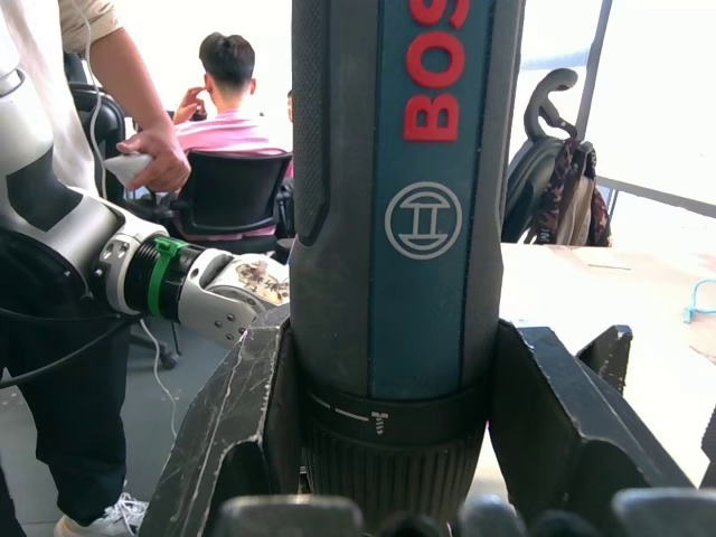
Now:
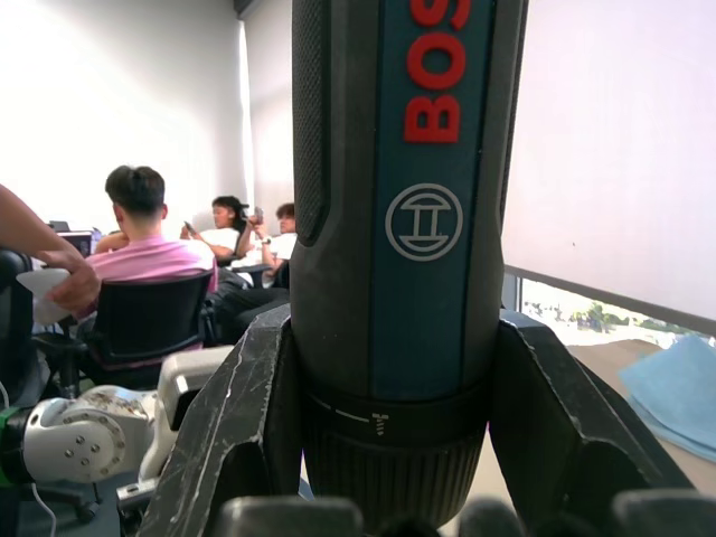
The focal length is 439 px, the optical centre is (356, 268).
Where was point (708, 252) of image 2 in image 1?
out of view
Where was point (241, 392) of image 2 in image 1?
on the gripper
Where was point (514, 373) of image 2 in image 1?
on the gripper
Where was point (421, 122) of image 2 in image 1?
moved
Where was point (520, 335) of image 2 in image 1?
on the gripper
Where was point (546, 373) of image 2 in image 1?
on the gripper
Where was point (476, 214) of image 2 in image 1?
on the gripper
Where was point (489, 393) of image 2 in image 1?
on the gripper
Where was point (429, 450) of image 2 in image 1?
on the gripper
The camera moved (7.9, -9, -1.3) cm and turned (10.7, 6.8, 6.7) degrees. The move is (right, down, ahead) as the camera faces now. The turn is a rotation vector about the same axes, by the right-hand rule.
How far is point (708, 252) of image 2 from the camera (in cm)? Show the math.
In image 1: out of view, so can't triangulate
Estimated depth ≈ 69.9 cm
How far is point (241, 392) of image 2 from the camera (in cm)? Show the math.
In image 1: it moves with the camera, so can't triangulate
Estimated depth ≈ 6.4 cm
